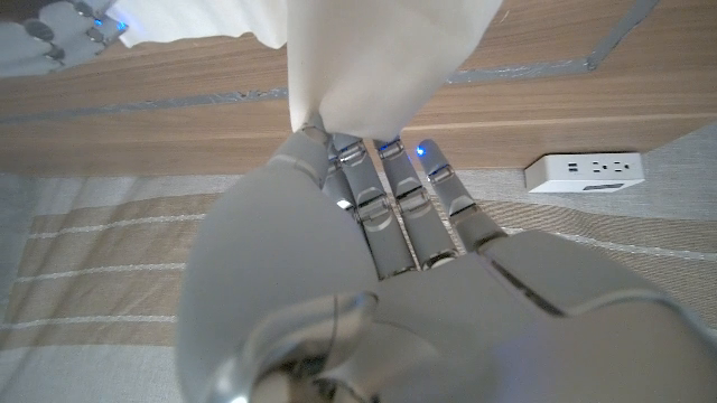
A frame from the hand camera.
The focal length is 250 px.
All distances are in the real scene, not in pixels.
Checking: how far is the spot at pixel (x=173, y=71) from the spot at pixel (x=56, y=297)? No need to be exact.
786 mm.
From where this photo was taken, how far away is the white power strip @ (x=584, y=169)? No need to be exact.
421 mm.
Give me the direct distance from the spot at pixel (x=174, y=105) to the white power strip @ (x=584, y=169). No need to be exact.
652 mm.
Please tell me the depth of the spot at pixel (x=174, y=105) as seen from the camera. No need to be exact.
354 mm.
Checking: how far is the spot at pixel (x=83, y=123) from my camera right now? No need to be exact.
413 mm.
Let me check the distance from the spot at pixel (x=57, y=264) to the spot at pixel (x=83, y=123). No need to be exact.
541 mm.
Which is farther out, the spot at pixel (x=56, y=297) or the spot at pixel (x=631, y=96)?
The spot at pixel (x=56, y=297).
